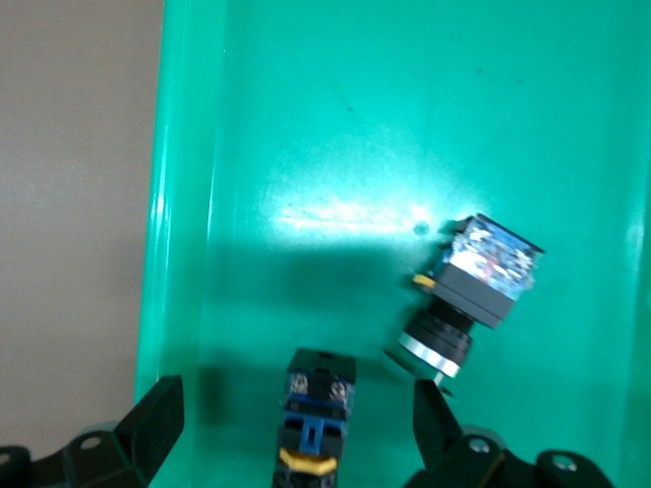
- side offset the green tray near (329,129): 12 mm to the right
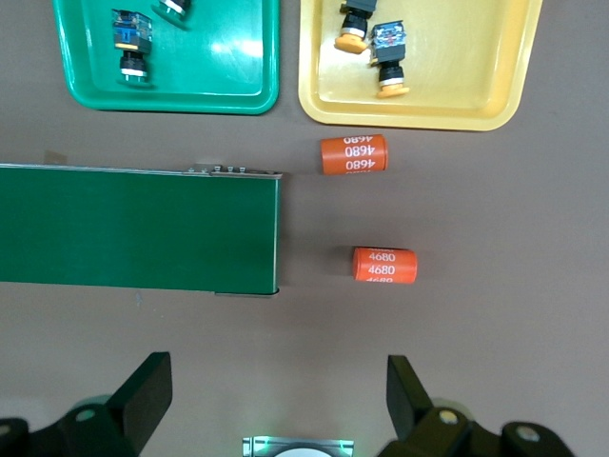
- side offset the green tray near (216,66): 98 mm to the left
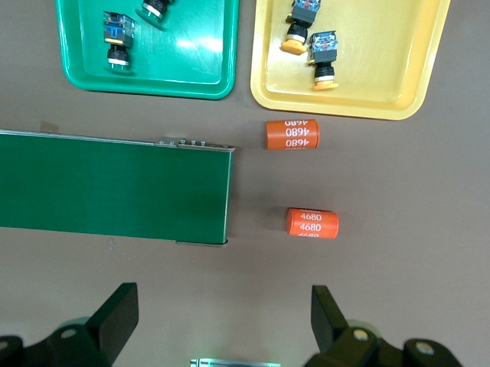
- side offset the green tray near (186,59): 79 mm to the left
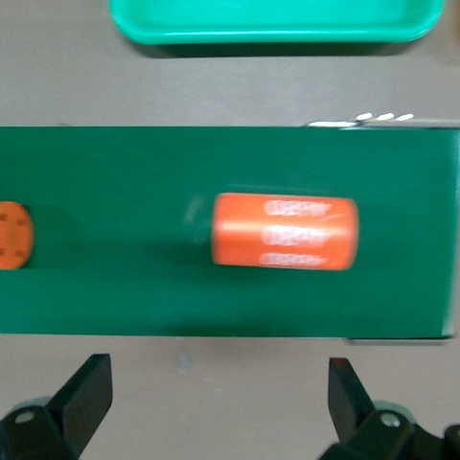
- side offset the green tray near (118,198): 77 mm to the left
